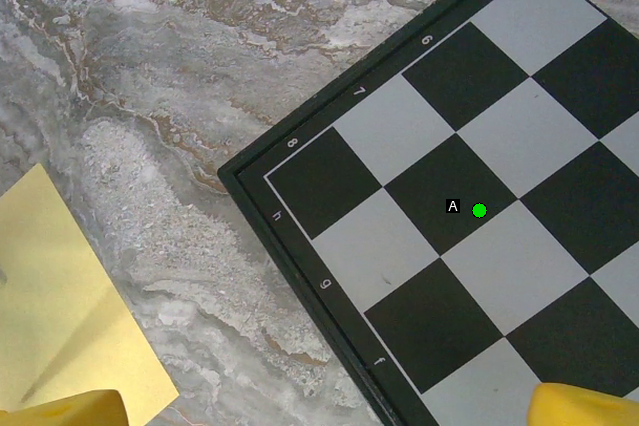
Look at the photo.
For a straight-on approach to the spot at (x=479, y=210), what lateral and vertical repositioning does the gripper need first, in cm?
right 6.5 centimetres, then up 1.5 centimetres

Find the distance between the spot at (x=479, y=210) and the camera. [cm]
around 17.1 centimetres

